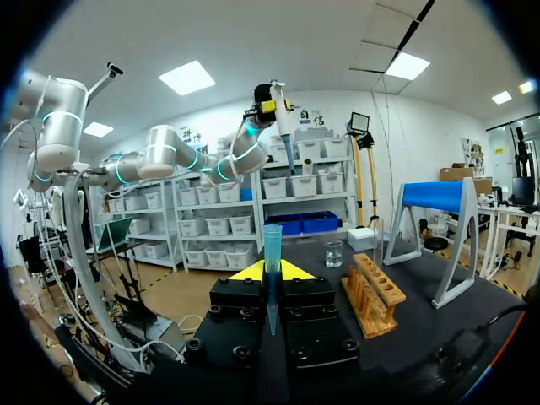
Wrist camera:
Which lies at a shorter distance from the camera: the spot at <385, 94> or the spot at <142, 79>?
the spot at <142, 79>
how far the spot at <385, 94> from the spot at <299, 125>
(Unit: feet) No need to be exact. Don't use digits.
six feet
What's the z-distance of the spot at <395, 170> from the camera? (Unit: feet) No need to be exact. Don't use digits.
eight feet
Distance of the spot at <299, 125> from the lens? (Unit: feet) No need to be exact. Don't use digits.
eight feet
